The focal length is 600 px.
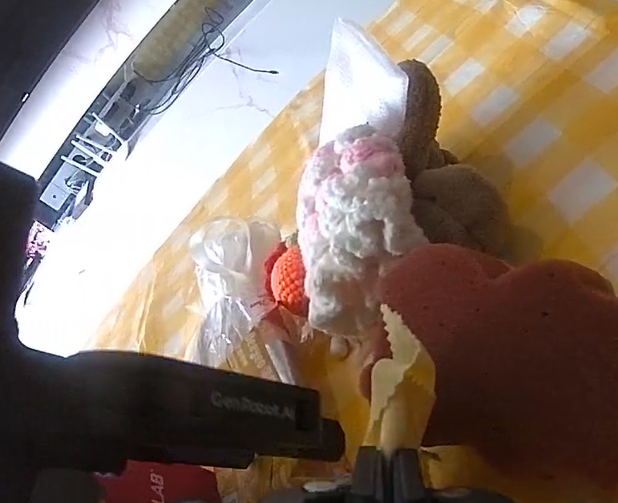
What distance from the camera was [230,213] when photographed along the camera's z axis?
1.860 ft

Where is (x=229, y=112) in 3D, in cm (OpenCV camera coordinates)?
(-24.3, -41.7, 177.0)

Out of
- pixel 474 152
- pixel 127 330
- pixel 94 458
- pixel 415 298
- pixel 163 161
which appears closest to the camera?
pixel 94 458

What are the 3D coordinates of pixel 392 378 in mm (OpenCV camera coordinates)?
(19, 29, 135)

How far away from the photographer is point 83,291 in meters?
2.011

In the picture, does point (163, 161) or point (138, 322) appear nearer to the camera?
point (138, 322)

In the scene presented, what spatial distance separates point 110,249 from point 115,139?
1.209 ft

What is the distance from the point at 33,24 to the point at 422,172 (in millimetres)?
1777

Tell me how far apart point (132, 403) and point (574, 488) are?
0.488ft

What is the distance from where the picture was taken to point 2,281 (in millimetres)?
146

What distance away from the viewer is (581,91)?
299 millimetres

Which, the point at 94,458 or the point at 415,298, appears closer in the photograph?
the point at 94,458

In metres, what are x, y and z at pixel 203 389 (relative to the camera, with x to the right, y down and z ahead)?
(-0.032, 0.040, 0.173)

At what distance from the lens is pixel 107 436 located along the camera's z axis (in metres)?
0.164

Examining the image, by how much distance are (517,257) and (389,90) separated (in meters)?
0.101

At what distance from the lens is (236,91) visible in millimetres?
1740

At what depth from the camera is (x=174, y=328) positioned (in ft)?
1.702

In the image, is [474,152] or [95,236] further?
[95,236]

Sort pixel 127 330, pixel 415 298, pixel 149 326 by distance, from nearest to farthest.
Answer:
pixel 415 298 → pixel 149 326 → pixel 127 330

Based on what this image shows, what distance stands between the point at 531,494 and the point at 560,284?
0.248 ft

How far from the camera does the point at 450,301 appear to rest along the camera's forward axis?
0.208 m

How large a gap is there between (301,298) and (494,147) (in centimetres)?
13.9

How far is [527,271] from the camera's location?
0.193 meters
